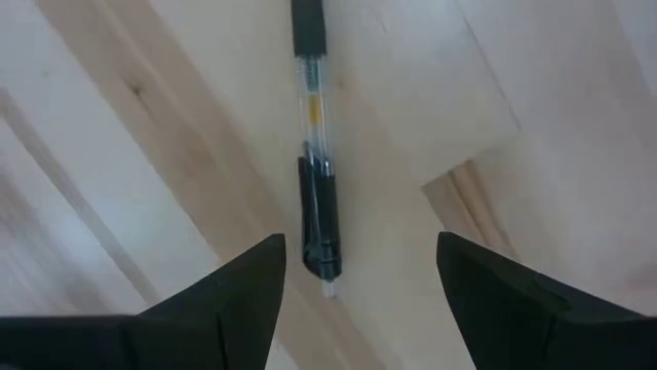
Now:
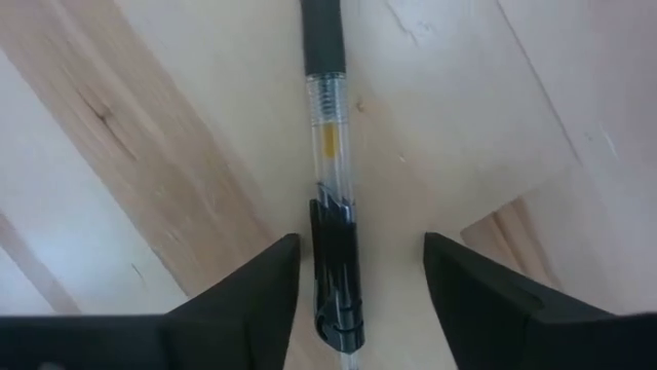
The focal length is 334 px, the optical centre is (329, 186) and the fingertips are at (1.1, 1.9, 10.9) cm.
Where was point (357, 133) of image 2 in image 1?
[337, 103]
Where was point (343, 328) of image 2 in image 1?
[324, 260]
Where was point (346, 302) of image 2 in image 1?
[326, 239]
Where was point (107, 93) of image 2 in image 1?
[139, 71]
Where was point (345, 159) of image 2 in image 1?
[325, 124]
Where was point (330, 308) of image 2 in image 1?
[314, 244]
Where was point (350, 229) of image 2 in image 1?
[330, 179]
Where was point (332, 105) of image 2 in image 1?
[315, 80]
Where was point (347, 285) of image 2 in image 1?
[327, 226]
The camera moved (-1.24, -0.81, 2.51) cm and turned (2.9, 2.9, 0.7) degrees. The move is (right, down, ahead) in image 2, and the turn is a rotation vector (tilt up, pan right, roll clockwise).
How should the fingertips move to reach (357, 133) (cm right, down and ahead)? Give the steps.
Match in image 1: (337, 103)
Lens distortion: small
Without the rotation = (337, 103) rotated by (-2.9, -2.9, -0.7) degrees = (319, 121)
Disparity in x = 319 - 357 = -38 px
Pixels from centre = 319 - 329 = -10 px
Depth = (focal length * move right - pixels from centre * move ahead) / disparity = (334 * (-1.24) - (-10) * 2.51) / (-38) = (-414.16 - (-25.1)) / (-38) = -389.06 / (-38) = 10.2 cm
Right of the camera = (x - centre x) * depth / focal length = (357 - 329) * 10.2 / 334 = 0.9 cm
Down from the camera = (y - centre y) * depth / focal length = (133 - 186) * 10.2 / 334 = -1.6 cm
From the fingertips = (right, down, depth) - fingertips = (0.9, -1.6, 10.2) - (1.1, 1.9, 10.9) = (-0.2, -3.5, -0.7) cm
Between the fingers? no
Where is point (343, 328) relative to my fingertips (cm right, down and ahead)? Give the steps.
Match in image 1: (324, 260)
Lens distortion: small
Without the rotation = (324, 260) rotated by (-2.9, -2.9, -0.7) degrees = (308, 278)
Disparity in y = 278 - 328 = -50 px
Pixels from centre = 278 - 186 = 92 px
Depth = (focal length * move down - pixels from centre * move ahead) / disparity = (334 * (-0.81) - 92 * 2.51) / (-50) = (-270.54 - 230.92) / (-50) = -501.46 / (-50) = 10.0 cm
Right of the camera = (x - centre x) * depth / focal length = (343 - 329) * 10.0 / 334 = 0.4 cm
Down from the camera = (y - centre y) * depth / focal length = (328 - 186) * 10.0 / 334 = 4.3 cm
From the fingertips = (right, down, depth) - fingertips = (0.4, 4.3, 10.0) - (1.1, 1.9, 10.9) = (-0.7, 2.4, -0.9) cm
Between the fingers? no
